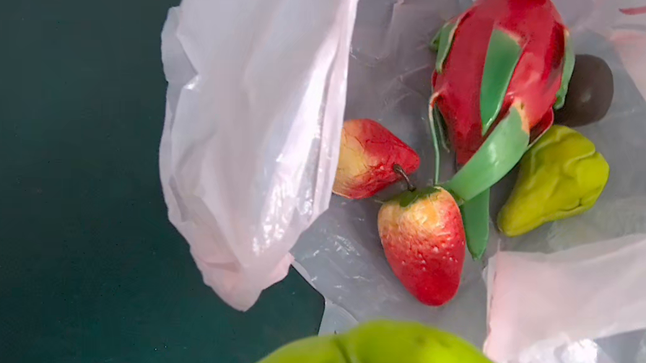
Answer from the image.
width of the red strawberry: 5.2 centimetres
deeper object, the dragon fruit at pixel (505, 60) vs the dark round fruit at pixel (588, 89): the dark round fruit
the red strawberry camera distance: 26.1 centimetres
